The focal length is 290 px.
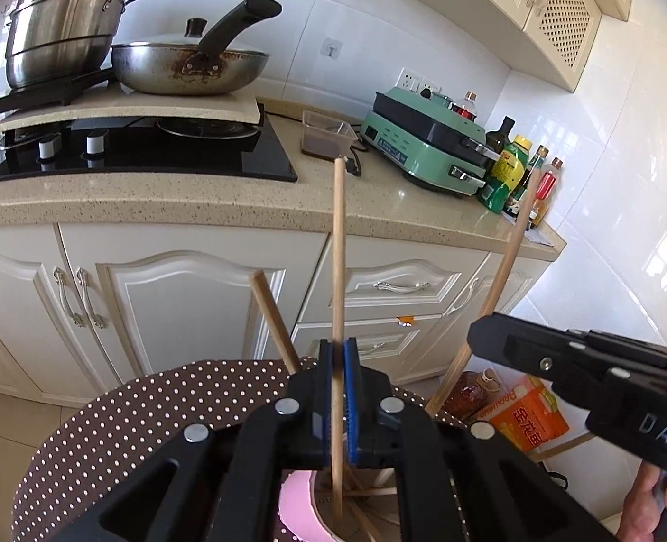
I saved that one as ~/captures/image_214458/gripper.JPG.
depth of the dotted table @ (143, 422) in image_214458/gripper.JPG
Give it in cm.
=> Approx. 18.9cm
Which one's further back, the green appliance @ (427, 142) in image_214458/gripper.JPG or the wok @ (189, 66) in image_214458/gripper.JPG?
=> The green appliance
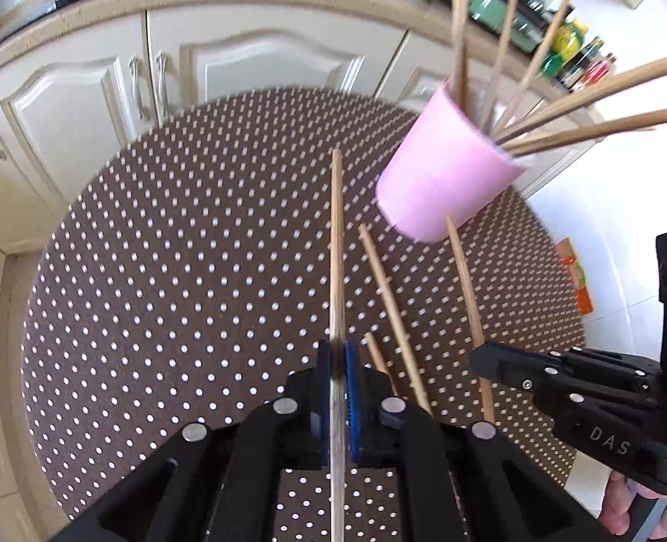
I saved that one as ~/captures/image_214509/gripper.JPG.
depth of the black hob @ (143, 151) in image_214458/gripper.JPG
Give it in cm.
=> Approx. 35.3cm
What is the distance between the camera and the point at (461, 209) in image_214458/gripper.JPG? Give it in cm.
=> Approx. 60.9cm
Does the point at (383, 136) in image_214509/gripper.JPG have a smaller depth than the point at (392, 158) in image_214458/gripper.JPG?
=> Yes
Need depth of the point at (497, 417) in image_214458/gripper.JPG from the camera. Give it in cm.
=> Approx. 81.7cm
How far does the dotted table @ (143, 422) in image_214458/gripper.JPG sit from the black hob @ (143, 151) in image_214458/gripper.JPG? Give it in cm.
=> Approx. 37.7cm
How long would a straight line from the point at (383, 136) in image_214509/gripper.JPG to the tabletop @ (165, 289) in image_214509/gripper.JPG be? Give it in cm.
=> Approx. 23.7cm
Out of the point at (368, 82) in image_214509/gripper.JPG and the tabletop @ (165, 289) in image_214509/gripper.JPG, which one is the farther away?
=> The point at (368, 82) in image_214509/gripper.JPG
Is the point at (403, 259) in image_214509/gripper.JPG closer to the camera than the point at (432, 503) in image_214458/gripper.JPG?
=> No
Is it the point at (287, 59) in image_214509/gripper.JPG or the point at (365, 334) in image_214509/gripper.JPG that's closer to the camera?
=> The point at (365, 334) in image_214509/gripper.JPG
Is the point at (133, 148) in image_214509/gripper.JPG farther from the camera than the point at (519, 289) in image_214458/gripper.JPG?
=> No
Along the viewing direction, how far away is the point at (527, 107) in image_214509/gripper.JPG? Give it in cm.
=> Approx. 49.8cm
